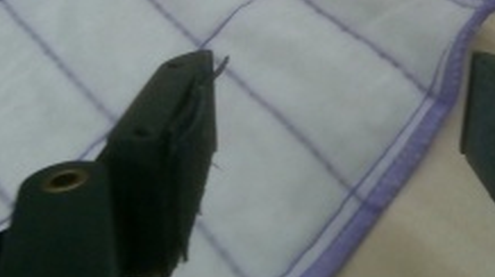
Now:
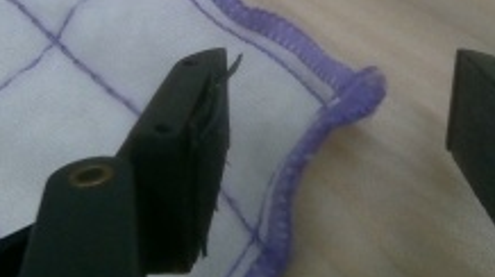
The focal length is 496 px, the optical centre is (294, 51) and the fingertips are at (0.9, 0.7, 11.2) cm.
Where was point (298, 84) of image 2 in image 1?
[454, 5]
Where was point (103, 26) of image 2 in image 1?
out of view
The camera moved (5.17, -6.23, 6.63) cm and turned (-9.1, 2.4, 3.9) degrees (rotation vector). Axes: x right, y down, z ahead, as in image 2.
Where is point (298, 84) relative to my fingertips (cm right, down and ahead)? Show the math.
Same point in image 1: (454, 5)
Lens distortion: small
With the camera's turn undone = (454, 5) rotated by (9.1, -2.4, -3.9) degrees = (429, -86)
Shift in y = -86 - 84 = -170 px
Pixels from centre = -86 - 51 = -137 px
Depth = (focal length × move down - pixels from centre × move ahead) / shift = (496 × (-6.23) - (-137) × 6.63) / (-170) = (-3090.08 - (-908.31)) / (-170) = -2181.77 / (-170) = 12.8 cm
Right of the camera = (x - centre x) × depth / focal length = (298 - 294) × 12.8 / 496 = 0.1 cm
Down from the camera = (y - centre y) × depth / focal length = (84 - 51) × 12.8 / 496 = 0.9 cm
Offset = (right, down, depth) - fingertips = (0.1, 0.9, 12.8) - (0.9, 0.7, 11.2) = (-0.8, 0.2, 1.6) cm
If I closed now, would that point be between the fingertips? maybe
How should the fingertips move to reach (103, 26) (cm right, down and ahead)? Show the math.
Same point in image 1: out of view, so can't triangulate
Estimated depth ≈ 14.4 cm
Right of the camera = (x - centre x) × depth / focal length = (103 - 294) × 14.4 / 496 = -5.5 cm
Down from the camera = (y - centre y) × depth / focal length = (26 - 51) × 14.4 / 496 = -0.7 cm
Offset = (right, down, depth) - fingertips = (-5.5, -0.7, 14.4) - (0.9, 0.7, 11.2) = (-6.4, -1.4, 3.2) cm
If I closed now, would that point be between the fingertips? no
